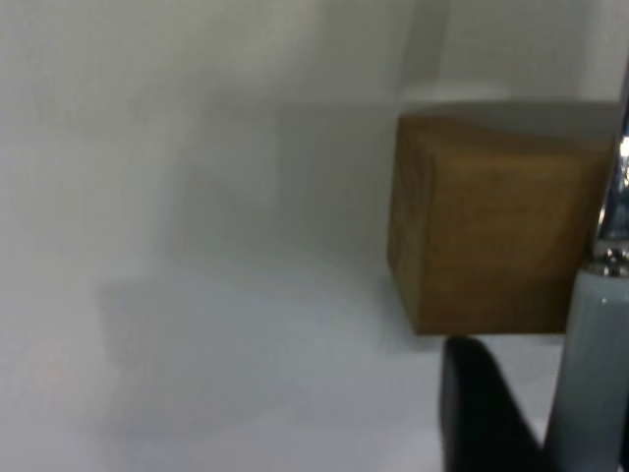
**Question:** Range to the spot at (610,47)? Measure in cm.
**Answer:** 12.1 cm

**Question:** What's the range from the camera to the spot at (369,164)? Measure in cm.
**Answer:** 13.1 cm

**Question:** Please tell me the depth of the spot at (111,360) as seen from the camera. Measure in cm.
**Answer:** 15.0 cm

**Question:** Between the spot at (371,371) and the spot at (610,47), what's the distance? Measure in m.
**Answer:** 0.090 m

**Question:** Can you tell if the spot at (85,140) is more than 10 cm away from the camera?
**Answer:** yes

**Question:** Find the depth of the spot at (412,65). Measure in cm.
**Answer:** 12.2 cm

